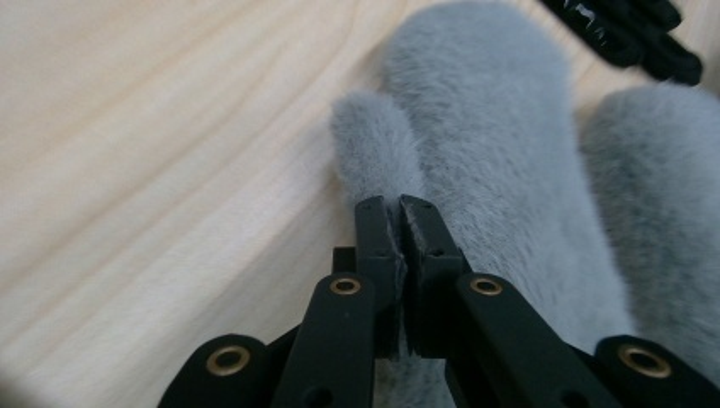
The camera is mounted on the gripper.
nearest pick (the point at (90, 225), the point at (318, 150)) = the point at (90, 225)
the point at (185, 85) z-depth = 15.1 centimeters
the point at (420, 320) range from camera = 8.1 centimeters
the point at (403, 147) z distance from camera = 12.9 centimeters
